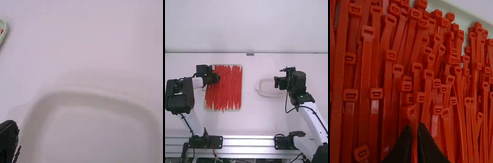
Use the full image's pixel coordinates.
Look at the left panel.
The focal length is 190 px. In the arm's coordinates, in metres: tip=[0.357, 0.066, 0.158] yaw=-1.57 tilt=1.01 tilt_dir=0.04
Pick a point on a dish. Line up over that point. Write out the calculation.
Dish: at (97, 94)
Spot straight below the gripper: (119, 159)
Gap right in the picture ≈ -0.028 m
Gap up in the picture ≈ 0.081 m
Picture right, in the arm's axes = (cos(yaw), sin(yaw)) = (cos(-1.57), sin(-1.57)) = (0.001, -1.000)
Picture up, in the arm's axes = (-sin(yaw), cos(yaw)) = (1.000, 0.001)
Move = gap right × picture right + gap up × picture up = -0.028 × (0.001, -1.000) + 0.081 × (1.000, 0.001) = (0.081, 0.028) m
Goal = tip + move = (0.357, 0.066) + (0.081, 0.028) = (0.438, 0.094) m
Length of the move = √(0.081² + 0.028²) = 0.086 m
Lined up to begin with (within 0.02 m)? 0.086 ≥ 0.02, so no
